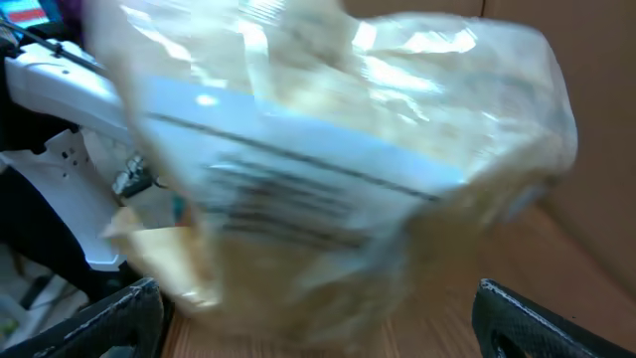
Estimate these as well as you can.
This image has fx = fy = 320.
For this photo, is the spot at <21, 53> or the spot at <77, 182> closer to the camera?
The spot at <21, 53>.
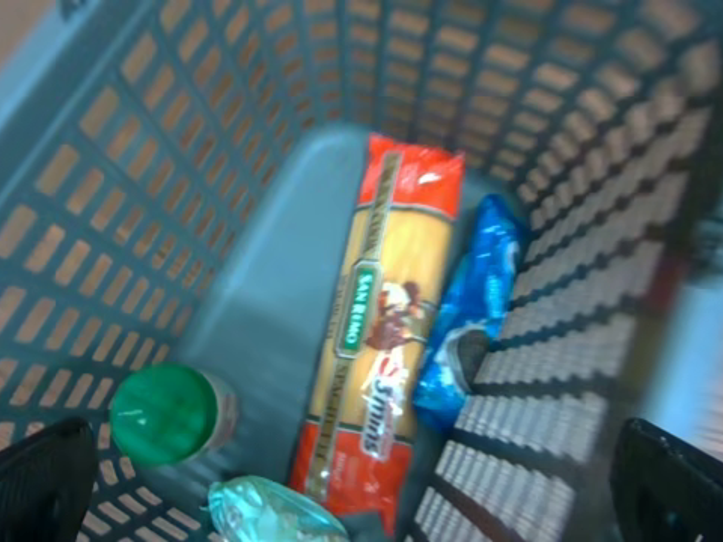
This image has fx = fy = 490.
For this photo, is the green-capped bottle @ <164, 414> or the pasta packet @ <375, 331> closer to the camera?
The green-capped bottle.
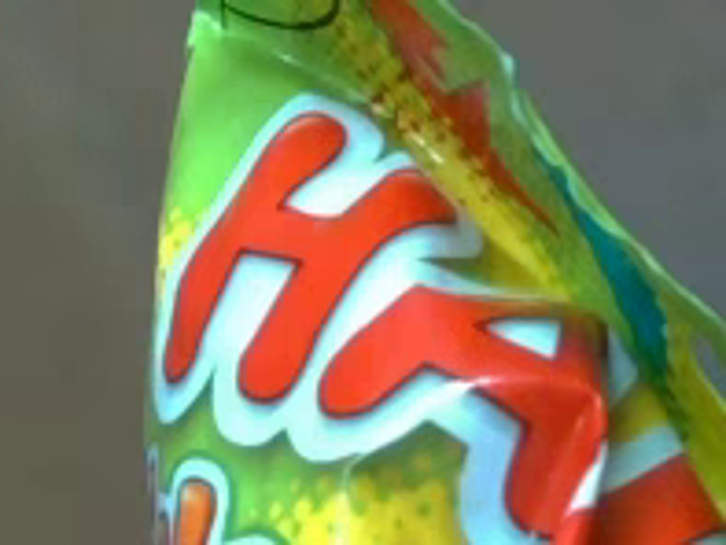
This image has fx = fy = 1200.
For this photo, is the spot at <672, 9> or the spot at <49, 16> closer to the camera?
The spot at <672, 9>.
